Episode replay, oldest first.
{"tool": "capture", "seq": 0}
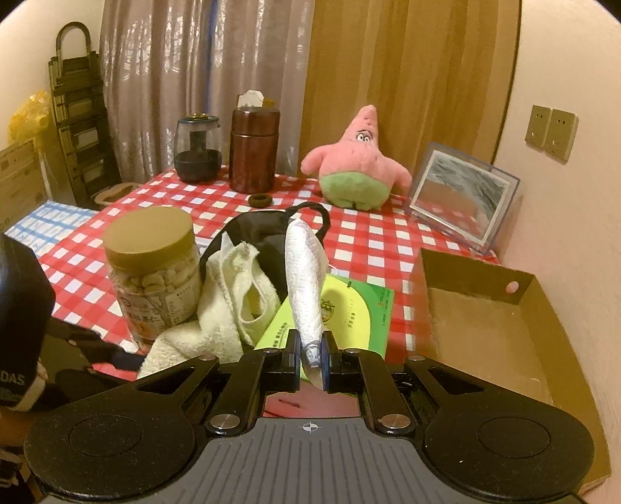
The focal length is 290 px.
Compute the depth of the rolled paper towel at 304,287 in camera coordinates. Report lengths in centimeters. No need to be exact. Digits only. 15
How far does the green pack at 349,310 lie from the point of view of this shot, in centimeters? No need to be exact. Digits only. 24
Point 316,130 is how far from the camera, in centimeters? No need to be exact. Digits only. 66
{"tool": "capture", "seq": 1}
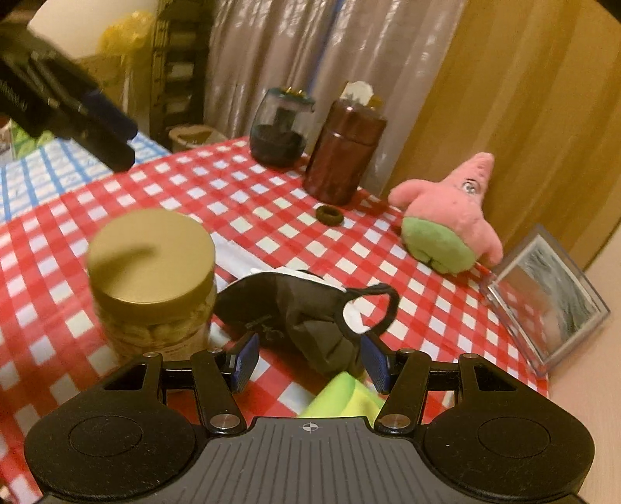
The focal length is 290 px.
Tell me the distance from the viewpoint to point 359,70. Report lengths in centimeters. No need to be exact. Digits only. 121
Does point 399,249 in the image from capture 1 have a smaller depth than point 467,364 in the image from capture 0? No
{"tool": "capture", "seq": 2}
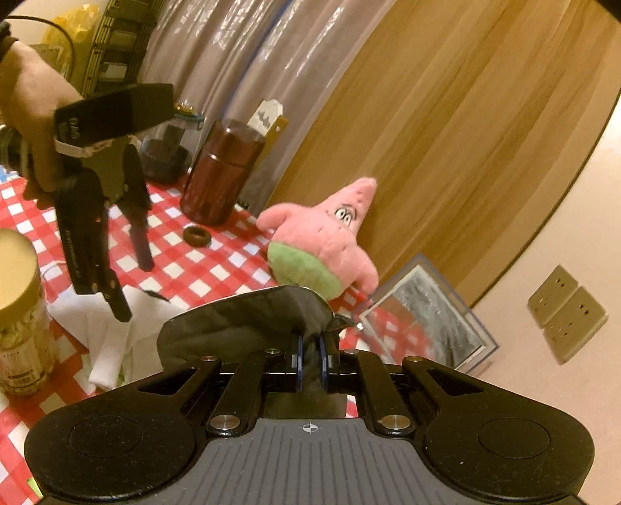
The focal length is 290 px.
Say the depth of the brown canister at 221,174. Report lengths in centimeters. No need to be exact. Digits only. 48
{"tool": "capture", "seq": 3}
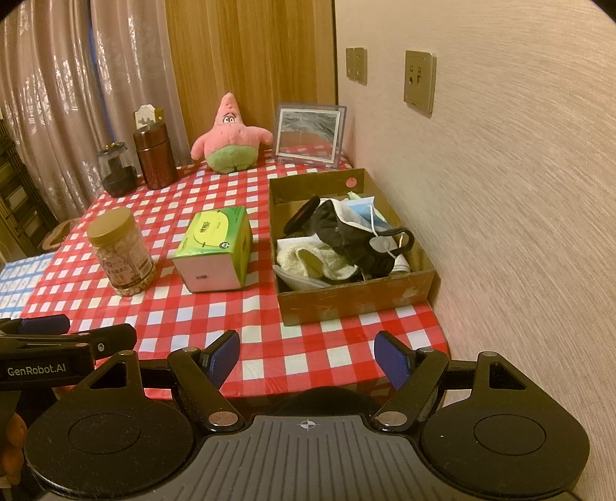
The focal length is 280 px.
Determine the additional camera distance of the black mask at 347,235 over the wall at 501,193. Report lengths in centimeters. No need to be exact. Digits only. 13
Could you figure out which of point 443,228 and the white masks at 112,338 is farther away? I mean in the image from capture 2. point 443,228
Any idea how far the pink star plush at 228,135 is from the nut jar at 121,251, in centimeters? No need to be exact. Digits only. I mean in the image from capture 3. 46
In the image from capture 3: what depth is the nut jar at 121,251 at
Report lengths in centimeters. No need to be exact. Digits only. 40
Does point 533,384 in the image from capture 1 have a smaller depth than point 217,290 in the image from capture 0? No
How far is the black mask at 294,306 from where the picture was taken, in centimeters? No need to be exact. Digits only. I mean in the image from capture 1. 19
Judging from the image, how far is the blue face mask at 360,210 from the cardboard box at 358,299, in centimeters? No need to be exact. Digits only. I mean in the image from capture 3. 12
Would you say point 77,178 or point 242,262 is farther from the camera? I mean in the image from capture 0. point 77,178
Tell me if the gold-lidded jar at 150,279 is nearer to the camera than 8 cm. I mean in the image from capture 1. No
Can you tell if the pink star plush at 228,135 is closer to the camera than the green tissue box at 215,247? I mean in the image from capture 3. No
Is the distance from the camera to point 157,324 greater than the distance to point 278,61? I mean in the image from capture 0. No
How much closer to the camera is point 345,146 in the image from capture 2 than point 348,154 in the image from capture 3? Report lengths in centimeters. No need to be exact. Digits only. 28
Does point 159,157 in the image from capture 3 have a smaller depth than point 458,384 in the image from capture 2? No
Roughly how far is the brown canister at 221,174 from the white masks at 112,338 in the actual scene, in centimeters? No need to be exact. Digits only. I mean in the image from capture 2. 33
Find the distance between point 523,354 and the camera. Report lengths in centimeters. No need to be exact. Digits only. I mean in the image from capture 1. 38
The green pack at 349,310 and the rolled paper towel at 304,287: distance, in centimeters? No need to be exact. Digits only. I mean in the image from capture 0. 10
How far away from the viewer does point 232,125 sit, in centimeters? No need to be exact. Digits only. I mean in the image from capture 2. 46
